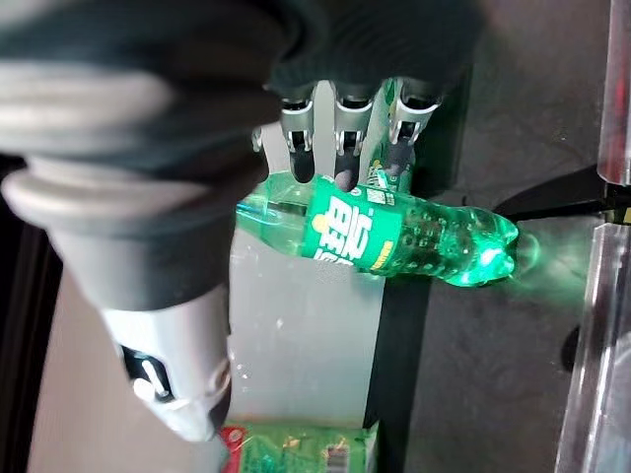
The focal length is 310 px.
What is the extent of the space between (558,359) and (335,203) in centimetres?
15.5

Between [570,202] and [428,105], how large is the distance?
0.407 feet

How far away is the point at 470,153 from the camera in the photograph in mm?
278

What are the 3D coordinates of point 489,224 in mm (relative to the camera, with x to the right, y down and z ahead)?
(119, -17, 196)

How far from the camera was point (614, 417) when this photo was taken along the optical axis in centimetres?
13.3

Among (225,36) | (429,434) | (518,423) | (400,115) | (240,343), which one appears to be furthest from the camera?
(240,343)

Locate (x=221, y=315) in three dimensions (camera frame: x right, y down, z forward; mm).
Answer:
(-18, 15, 70)

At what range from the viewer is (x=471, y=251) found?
0.193m

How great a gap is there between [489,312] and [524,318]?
2.9cm

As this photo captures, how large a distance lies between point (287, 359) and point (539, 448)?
0.286m

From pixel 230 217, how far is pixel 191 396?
44 mm

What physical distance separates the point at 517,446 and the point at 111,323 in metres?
0.244

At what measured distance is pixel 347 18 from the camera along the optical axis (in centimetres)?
6.1

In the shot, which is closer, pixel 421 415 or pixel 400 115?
pixel 400 115

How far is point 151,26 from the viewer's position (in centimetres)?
3.8

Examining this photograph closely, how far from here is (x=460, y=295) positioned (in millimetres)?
262

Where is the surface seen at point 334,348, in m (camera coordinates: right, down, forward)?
(0.046, 0.131, 0.421)

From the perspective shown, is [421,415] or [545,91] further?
[421,415]

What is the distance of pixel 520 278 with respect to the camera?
0.209m

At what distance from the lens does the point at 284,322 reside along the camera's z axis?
1.379 feet

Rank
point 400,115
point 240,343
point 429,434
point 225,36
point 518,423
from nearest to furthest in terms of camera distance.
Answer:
point 225,36 → point 400,115 → point 518,423 → point 429,434 → point 240,343

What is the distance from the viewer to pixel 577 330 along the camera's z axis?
0.167 metres

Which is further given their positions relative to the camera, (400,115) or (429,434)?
(429,434)
